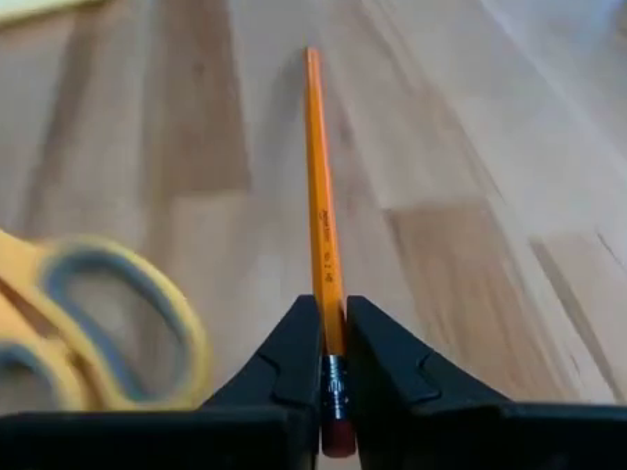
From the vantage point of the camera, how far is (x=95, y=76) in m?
0.211

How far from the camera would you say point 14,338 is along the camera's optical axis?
12.1 centimetres

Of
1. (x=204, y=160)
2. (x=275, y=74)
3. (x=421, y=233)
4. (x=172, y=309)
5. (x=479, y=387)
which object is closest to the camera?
(x=479, y=387)

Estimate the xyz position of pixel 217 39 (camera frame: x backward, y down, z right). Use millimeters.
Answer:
(-228, -100, -50)

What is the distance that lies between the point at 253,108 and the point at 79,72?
95 millimetres

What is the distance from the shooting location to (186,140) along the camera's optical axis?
18.1 centimetres

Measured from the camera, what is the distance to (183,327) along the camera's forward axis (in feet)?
0.420

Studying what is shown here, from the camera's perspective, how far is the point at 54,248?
14.4cm

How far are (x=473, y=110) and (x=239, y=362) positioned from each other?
140 millimetres

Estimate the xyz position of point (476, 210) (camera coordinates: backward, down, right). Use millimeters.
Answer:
(-158, -9, 56)

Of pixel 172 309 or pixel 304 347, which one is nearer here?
pixel 304 347

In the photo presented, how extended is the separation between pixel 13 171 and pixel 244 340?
0.405ft

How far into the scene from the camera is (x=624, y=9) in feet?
0.775

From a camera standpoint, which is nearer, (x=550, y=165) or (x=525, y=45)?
(x=550, y=165)

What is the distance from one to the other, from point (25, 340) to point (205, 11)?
0.201 meters

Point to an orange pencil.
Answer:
(316,197)

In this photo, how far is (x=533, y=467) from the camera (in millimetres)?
37

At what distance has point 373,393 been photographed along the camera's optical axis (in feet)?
0.229
